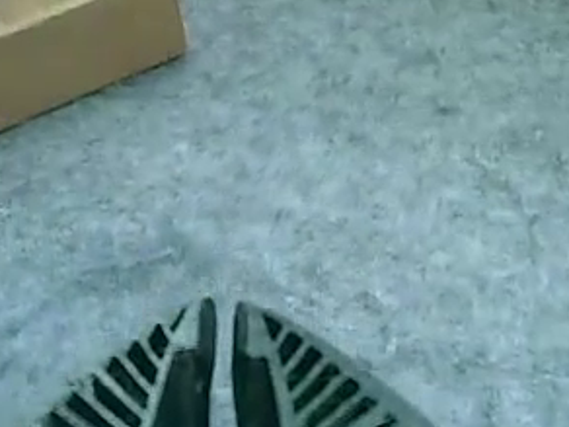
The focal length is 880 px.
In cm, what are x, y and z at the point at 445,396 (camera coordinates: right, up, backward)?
(4.3, -4.8, -23.7)

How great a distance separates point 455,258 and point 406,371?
4.1 cm

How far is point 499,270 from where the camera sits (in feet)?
0.853

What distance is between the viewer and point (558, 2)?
333mm

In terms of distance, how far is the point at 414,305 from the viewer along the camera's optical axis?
0.836 ft

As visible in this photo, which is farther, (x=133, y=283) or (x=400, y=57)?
(x=400, y=57)

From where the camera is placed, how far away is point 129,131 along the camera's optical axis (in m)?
0.309

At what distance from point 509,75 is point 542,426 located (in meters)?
0.132

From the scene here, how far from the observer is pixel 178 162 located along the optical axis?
0.297m

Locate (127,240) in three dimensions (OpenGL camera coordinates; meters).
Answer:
(-0.049, -0.009, -0.278)

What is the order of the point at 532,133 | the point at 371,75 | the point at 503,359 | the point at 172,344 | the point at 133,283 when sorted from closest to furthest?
the point at 172,344, the point at 503,359, the point at 133,283, the point at 532,133, the point at 371,75

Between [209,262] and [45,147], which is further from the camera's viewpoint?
[45,147]

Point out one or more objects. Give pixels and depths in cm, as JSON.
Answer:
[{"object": "box", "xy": [59, 55], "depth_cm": 30.0}]

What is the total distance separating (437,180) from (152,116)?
104mm

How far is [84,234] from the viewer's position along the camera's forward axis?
11.08 inches

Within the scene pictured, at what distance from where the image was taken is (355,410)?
0.104 m

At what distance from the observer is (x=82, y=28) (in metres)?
0.297

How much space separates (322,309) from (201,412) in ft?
0.460
